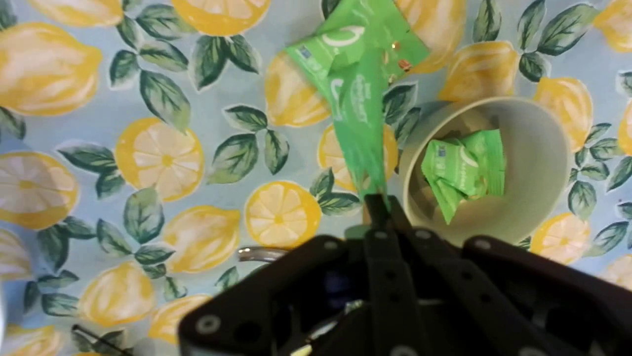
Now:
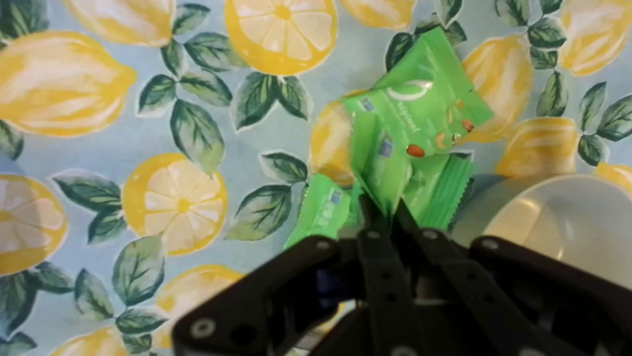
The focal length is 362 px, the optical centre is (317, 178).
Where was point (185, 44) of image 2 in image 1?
[137, 19]
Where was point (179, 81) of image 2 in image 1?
[139, 53]
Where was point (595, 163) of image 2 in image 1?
[537, 79]
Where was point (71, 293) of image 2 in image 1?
[95, 238]
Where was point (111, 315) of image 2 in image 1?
[130, 252]
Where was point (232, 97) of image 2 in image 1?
[188, 62]
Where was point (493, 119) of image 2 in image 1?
[431, 53]
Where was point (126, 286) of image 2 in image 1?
[136, 229]
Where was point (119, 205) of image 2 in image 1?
[115, 166]
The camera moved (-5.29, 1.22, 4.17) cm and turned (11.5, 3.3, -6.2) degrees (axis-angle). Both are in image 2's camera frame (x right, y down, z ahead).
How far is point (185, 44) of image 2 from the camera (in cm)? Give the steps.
Same point in image 1: (137, 19)
Lens distortion: small
With the camera's turn undone = (137, 19) rotated by (-11.5, -3.3, 6.2) degrees = (138, 78)
Parallax in x = 138 − 185 = -47 px
Pixels from centre = 138 − 317 = -179 px
Depth = (focal length × move right − pixels from centre × move ahead) / parallax = (362 × (-5.29) − (-179) × 4.17) / (-47) = (-1914.98 − (-746.43)) / (-47) = -1168.55 / (-47) = 24.9 cm
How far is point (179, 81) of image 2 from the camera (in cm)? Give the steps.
Same point in image 1: (139, 53)
Lens distortion: small
With the camera's turn undone = (139, 53) rotated by (-11.5, -3.3, 6.2) degrees = (133, 109)
Parallax in x = 133 − 179 = -46 px
Pixels from centre = 133 − 317 = -184 px
Depth = (focal length × move right − pixels from centre × move ahead) / parallax = (362 × (-5.29) − (-184) × 4.17) / (-46) = (-1914.98 − (-767.28)) / (-46) = -1147.7 / (-46) = 24.9 cm
